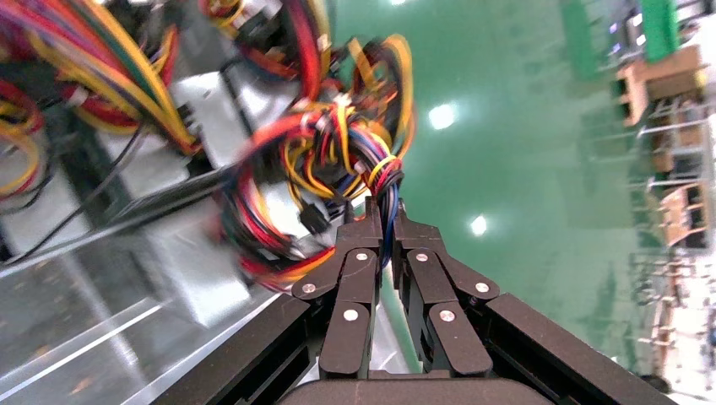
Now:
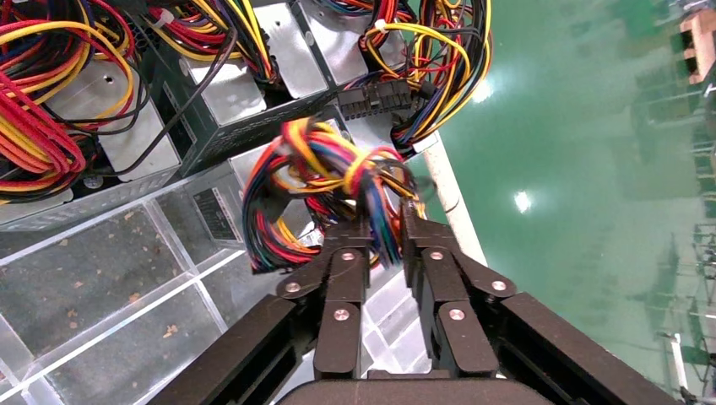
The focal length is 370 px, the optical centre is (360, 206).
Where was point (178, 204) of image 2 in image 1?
[99, 252]
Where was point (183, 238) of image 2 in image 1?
[103, 286]
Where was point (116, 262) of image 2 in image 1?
[26, 310]
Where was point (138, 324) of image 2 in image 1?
[46, 375]
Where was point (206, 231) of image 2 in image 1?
[128, 278]
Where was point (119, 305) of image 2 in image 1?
[22, 360]
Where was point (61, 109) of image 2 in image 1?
out of view
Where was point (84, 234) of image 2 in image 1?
out of view
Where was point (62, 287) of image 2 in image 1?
out of view
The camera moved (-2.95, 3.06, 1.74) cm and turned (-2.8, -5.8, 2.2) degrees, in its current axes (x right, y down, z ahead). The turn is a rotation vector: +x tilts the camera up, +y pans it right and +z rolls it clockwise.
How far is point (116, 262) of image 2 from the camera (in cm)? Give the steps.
Match in image 1: (26, 310)
Lens distortion: small
With the camera's turn undone = (26, 310) rotated by (2.8, 5.8, -2.2) degrees = (95, 294)
Disparity in y = 294 - 262 = 32 px
Pixels from centre = 294 - 206 = 88 px
Depth = (focal length * move down - pixels from centre * move ahead) / disparity = (370 * 3.06 - 88 * 1.74) / 32 = (1132.2 - 153.12) / 32 = 979.08 / 32 = 30.6 cm
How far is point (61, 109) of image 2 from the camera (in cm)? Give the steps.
Match in image 1: out of view, so can't triangulate
Estimated depth: about 16.8 cm
